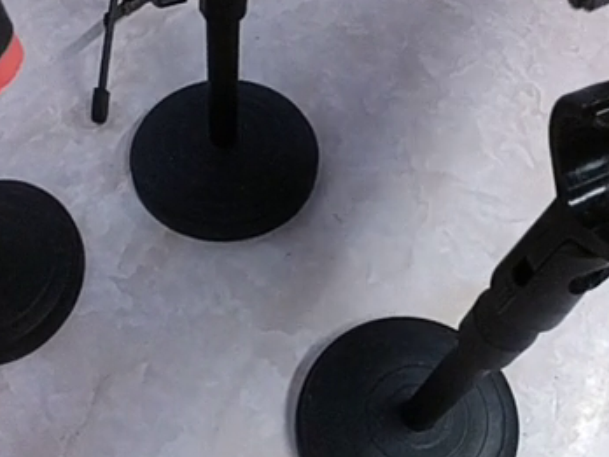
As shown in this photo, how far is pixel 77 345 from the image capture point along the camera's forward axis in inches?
11.97

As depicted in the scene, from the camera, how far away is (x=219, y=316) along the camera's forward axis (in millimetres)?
321

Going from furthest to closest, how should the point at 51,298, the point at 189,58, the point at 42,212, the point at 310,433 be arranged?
the point at 189,58 > the point at 42,212 > the point at 51,298 > the point at 310,433

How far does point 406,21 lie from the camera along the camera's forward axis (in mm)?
457

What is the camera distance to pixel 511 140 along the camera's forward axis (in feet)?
1.32

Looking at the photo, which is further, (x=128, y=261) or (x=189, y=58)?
(x=189, y=58)

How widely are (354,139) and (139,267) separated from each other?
0.513ft

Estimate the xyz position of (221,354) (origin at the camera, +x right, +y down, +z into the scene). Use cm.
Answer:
(-4.3, 6.4, 30.9)

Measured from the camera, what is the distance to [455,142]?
39.7cm

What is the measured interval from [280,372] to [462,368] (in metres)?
0.12

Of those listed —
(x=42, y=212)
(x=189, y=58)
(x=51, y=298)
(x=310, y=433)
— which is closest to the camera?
(x=310, y=433)

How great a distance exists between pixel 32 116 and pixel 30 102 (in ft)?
0.04

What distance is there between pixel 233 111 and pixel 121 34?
156 millimetres

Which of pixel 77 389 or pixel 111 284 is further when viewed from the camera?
pixel 111 284

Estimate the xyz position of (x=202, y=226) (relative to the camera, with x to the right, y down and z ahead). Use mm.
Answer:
(-56, -1, 339)

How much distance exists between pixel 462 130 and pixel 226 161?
161mm

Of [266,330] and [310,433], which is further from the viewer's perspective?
[266,330]

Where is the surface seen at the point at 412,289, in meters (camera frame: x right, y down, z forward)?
(0.059, 0.034, 0.337)

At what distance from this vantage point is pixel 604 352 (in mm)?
325

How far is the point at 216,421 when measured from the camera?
29.2 cm

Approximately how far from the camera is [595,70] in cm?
45.4

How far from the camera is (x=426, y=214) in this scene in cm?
36.4

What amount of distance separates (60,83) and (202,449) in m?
0.26
